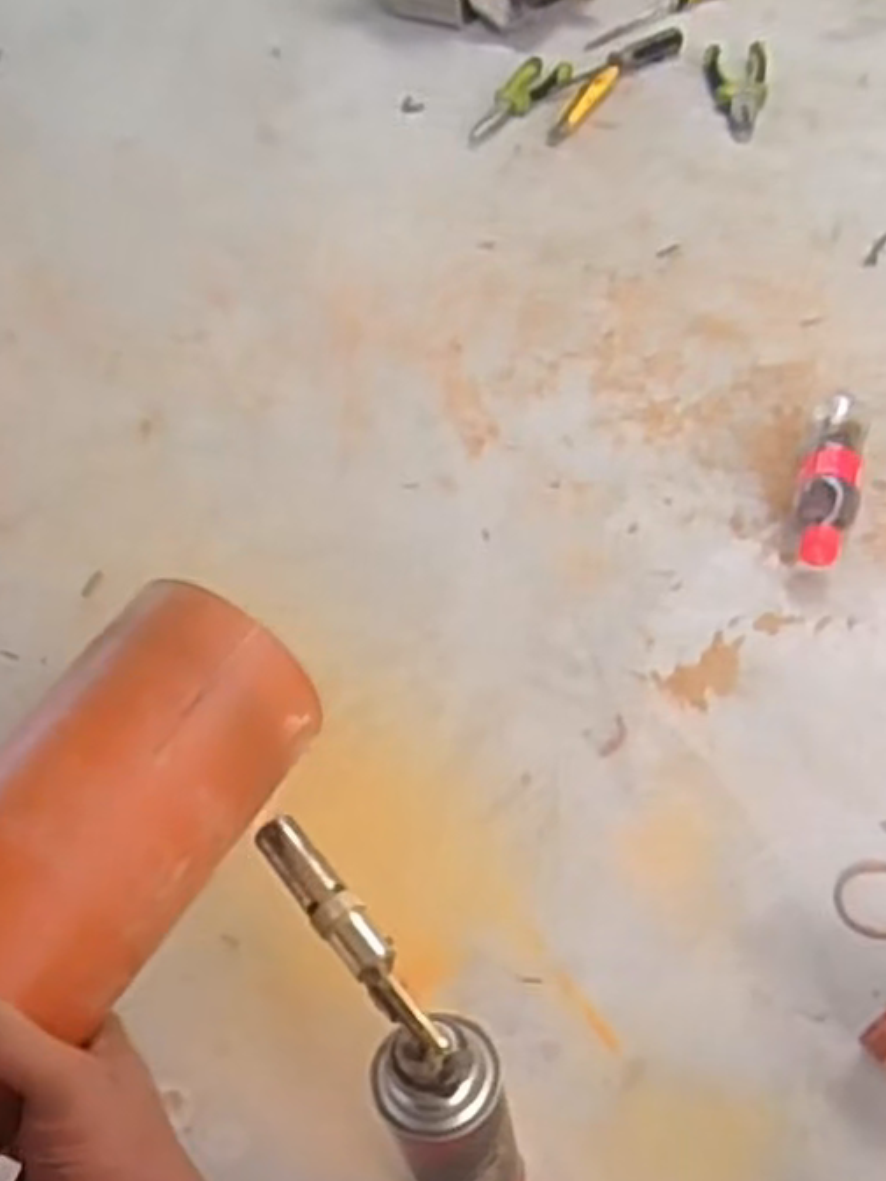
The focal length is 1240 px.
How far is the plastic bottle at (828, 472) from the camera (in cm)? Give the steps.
Opposite edges: (841, 394), (816, 572)
Real size across the line of sight: about 15.2 cm
Size in the image = sqrt((841 - 816)^2 + (572 - 394)^2) = 180 px
Depth = focal length * real size / size in the image = 1240 * 15.2 / 180 = 104.7 cm
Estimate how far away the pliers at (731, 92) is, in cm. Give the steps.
Opposite edges: (748, 47), (750, 138)
Real size across the line of sight: about 10.9 cm
Size in the image = sqrt((750 - 748)^2 + (138 - 47)^2) = 91 px
Depth = focal length * real size / size in the image = 1240 * 10.9 / 91 = 148.5 cm
